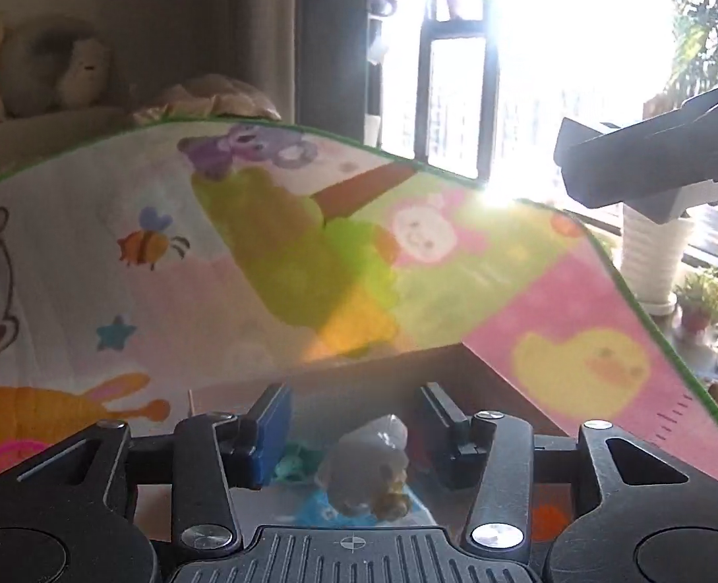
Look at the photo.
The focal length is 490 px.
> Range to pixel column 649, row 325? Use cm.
Roughly 42cm.
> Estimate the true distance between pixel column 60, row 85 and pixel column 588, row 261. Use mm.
My estimate is 1181mm.
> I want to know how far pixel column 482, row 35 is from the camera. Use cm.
254cm or so.
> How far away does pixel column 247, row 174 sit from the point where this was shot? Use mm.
The camera is 543mm from pixel column 247, row 174.
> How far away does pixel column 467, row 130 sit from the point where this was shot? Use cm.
Somewhere near 295cm.
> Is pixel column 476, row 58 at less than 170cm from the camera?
No.
